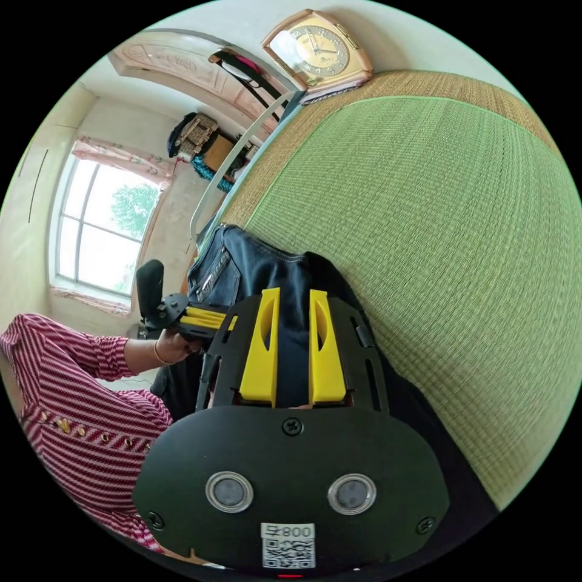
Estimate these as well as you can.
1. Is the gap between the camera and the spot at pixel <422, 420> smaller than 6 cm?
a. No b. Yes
a
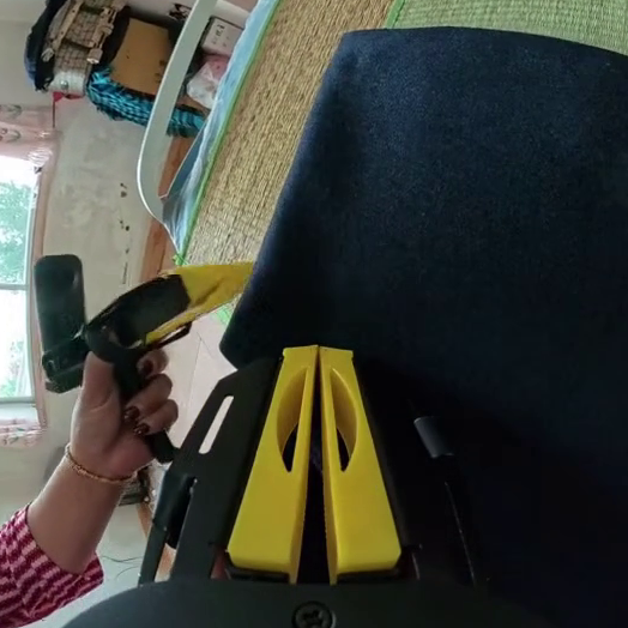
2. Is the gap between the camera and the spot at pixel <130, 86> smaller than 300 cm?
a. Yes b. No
a
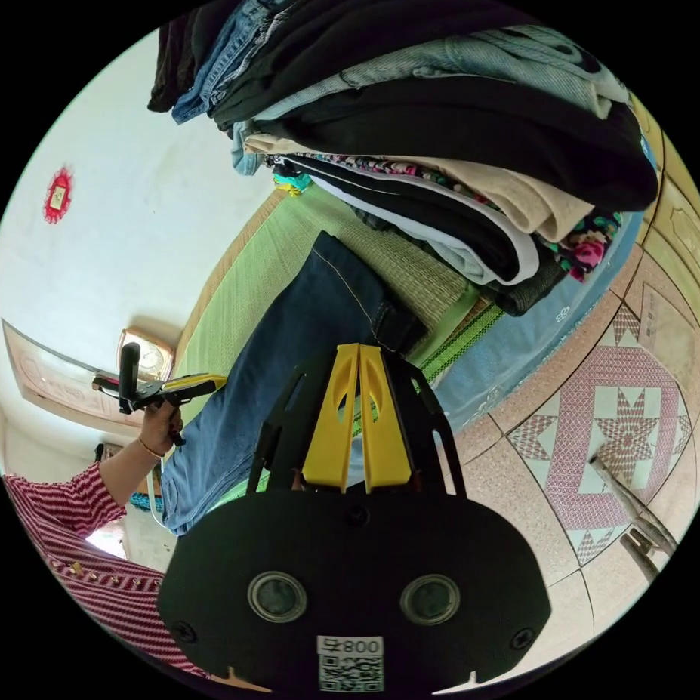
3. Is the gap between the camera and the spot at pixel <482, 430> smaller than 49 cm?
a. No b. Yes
a
